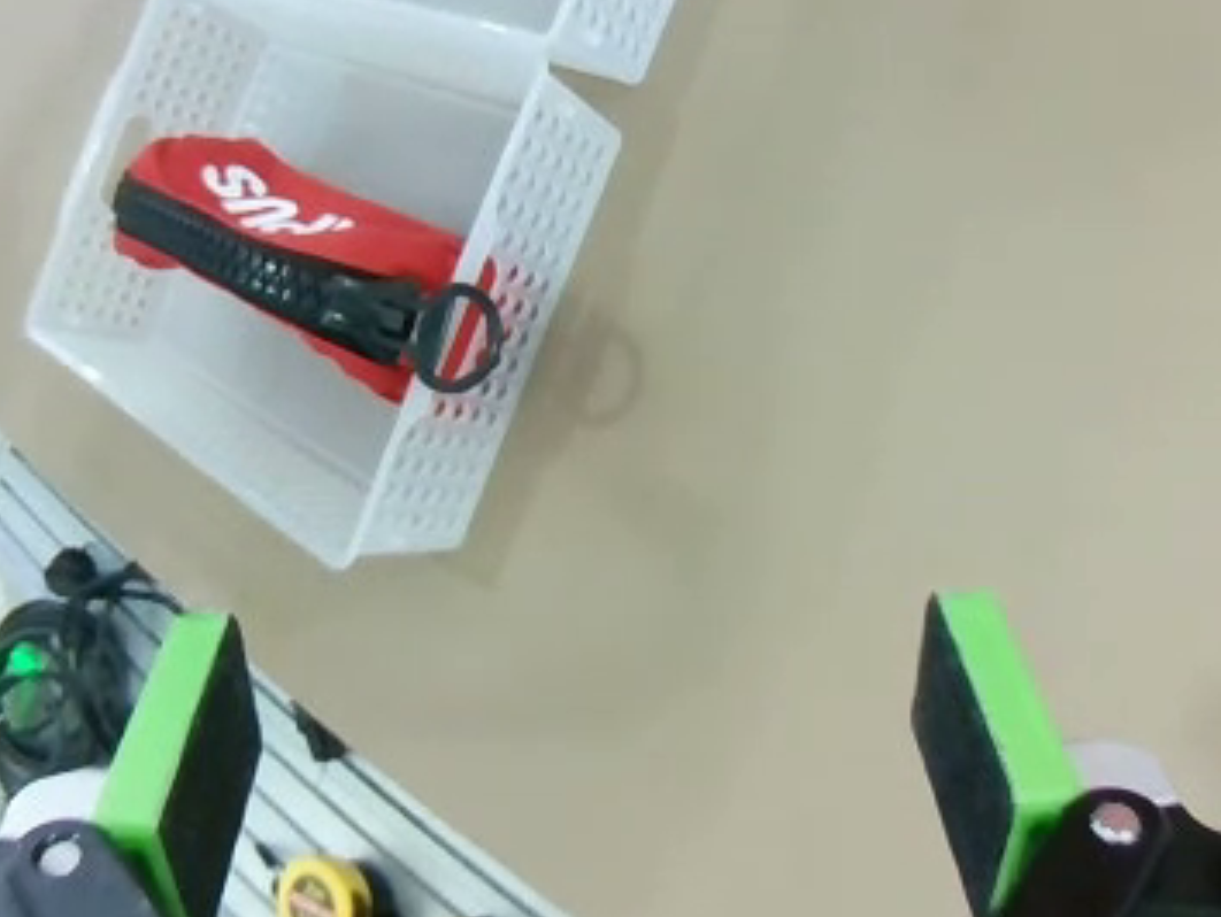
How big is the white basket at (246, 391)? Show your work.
True span ≈ 21.9 cm
Edges: (219, 482), (407, 11)
Apparent span = √((407 - 219)² + (482 - 11)²) = 507 px
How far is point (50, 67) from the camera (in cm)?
83.5
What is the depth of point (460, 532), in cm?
52.1
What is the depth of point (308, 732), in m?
0.714
